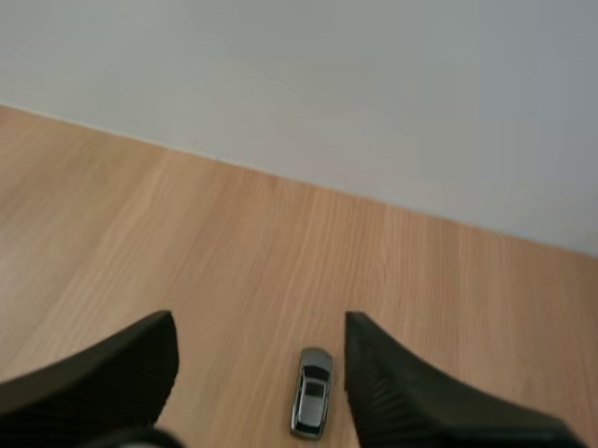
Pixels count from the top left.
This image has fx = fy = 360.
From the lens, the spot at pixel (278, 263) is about 352 millimeters away.
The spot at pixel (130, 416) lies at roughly 92 millimeters from the camera.
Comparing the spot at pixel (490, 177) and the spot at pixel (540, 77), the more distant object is the spot at pixel (490, 177).
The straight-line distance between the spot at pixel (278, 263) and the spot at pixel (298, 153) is 119 millimeters.
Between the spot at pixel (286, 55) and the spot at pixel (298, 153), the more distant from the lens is the spot at pixel (298, 153).
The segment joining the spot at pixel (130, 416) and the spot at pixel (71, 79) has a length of 401 millimeters.
